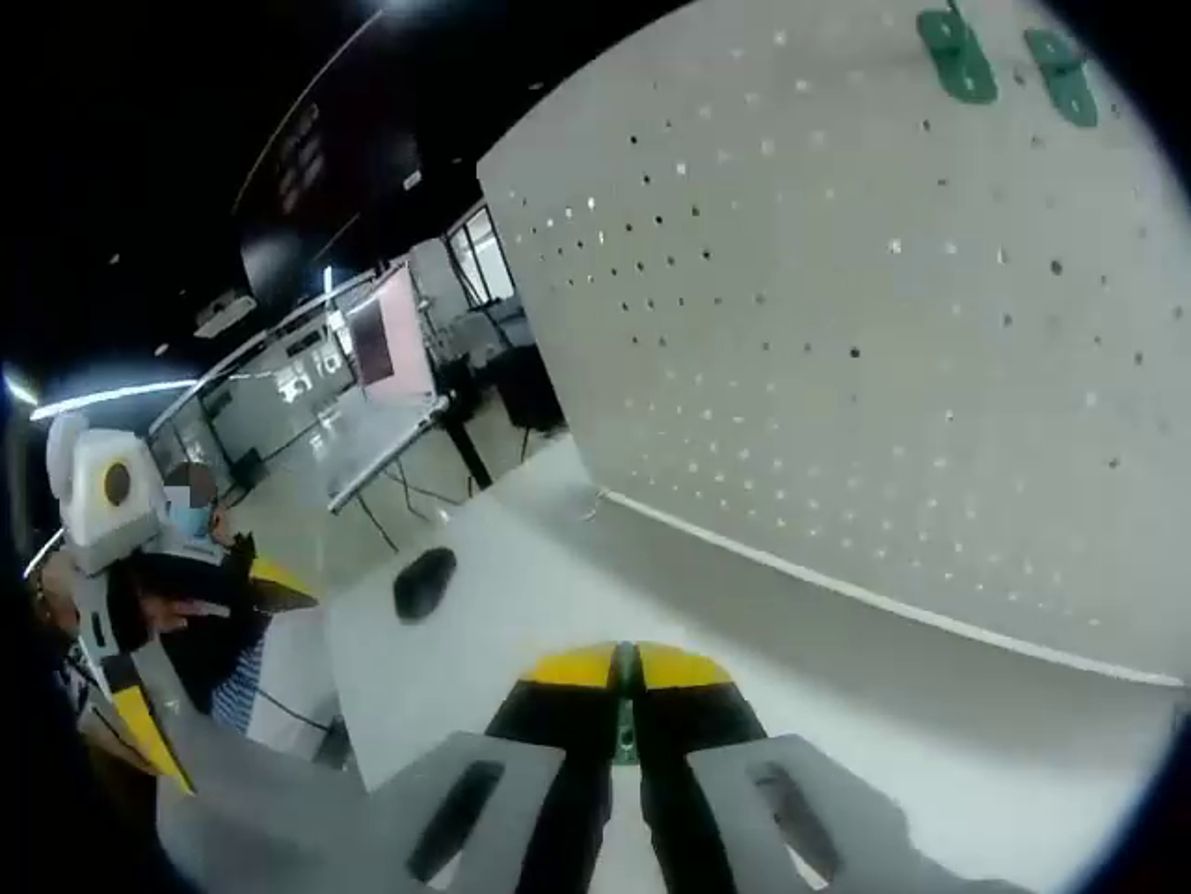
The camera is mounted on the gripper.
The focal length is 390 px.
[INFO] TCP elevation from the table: 5.5 inches.
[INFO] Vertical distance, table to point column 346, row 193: 19.6 inches.
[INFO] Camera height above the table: 9.9 inches.
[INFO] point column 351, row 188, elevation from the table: 19.6 inches.
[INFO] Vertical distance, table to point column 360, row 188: 19.1 inches.
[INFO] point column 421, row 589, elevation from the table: 0.7 inches.
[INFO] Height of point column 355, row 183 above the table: 19.6 inches.
